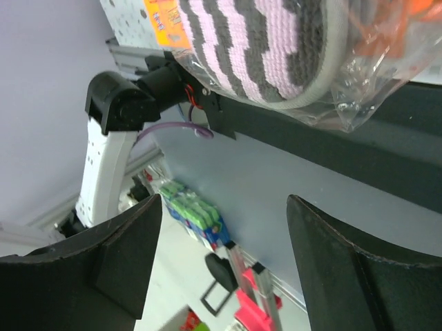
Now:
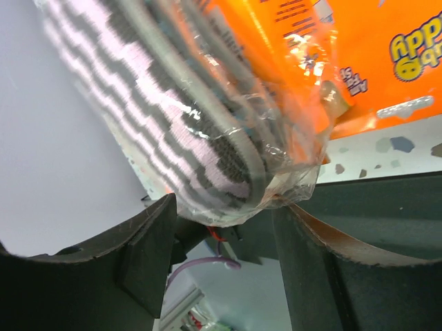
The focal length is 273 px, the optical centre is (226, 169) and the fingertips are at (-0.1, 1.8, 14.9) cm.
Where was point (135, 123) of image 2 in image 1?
out of view
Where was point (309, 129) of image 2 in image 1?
[405, 5]
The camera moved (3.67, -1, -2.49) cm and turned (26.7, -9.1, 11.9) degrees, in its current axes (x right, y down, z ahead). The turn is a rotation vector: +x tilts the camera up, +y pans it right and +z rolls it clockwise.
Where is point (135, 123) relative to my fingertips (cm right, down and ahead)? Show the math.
In image 1: out of view, so can't triangulate
Depth ≈ 13.7 cm
Right of the camera = (x - centre x) * depth / focal length = (135 - 226) * 13.7 / 273 = -4.6 cm
Down from the camera = (y - centre y) * depth / focal length = (123 - 169) * 13.7 / 273 = -2.3 cm
From the fingertips = (right, down, depth) - fingertips = (-4.6, -2.3, 13.7) - (-0.1, 1.8, 14.9) = (-4.5, -4.1, -1.2) cm
Between the fingers? no
